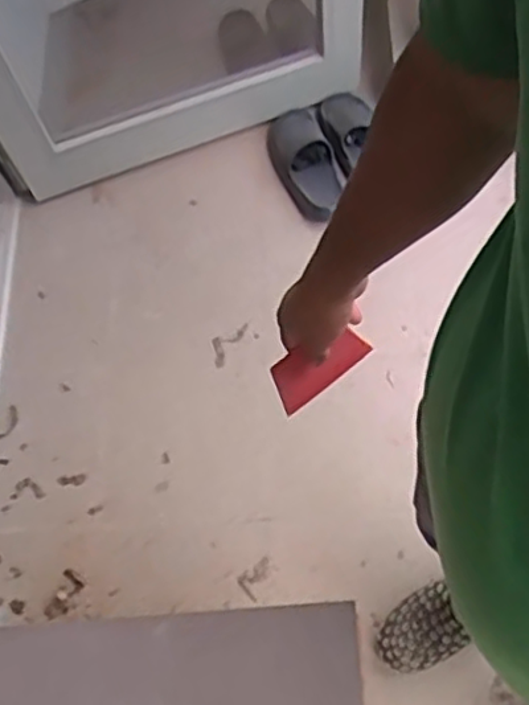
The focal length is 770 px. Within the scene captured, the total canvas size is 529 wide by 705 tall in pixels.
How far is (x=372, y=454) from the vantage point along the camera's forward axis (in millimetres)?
1344

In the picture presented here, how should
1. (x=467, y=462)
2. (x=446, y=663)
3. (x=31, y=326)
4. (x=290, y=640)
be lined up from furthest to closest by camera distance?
(x=31, y=326), (x=446, y=663), (x=290, y=640), (x=467, y=462)

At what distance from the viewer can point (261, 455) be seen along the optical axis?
1381mm

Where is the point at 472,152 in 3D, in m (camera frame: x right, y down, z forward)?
(0.138, -0.132, 0.504)

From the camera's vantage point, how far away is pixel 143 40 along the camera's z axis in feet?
5.27

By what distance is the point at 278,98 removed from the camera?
1538mm

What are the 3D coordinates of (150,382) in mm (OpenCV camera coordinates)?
(-211, 56, 1448)

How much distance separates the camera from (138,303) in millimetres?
1511

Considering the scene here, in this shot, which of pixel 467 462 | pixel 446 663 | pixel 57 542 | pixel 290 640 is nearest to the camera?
pixel 467 462

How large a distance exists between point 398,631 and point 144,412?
1.913 feet

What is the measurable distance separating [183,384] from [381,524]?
44.2 cm

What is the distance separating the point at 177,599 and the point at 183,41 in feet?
3.64

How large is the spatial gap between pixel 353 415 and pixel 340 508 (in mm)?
168

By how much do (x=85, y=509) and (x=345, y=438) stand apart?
0.47 metres

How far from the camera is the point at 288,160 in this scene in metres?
1.55

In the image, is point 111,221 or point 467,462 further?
point 111,221

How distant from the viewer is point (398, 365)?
4.608ft

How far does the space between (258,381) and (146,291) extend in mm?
295

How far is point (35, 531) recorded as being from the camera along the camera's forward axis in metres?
1.36

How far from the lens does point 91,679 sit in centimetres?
88.6

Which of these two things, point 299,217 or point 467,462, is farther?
point 299,217

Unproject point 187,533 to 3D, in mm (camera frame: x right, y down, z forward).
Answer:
(-132, 310, 1332)

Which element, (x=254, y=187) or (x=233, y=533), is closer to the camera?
(x=233, y=533)
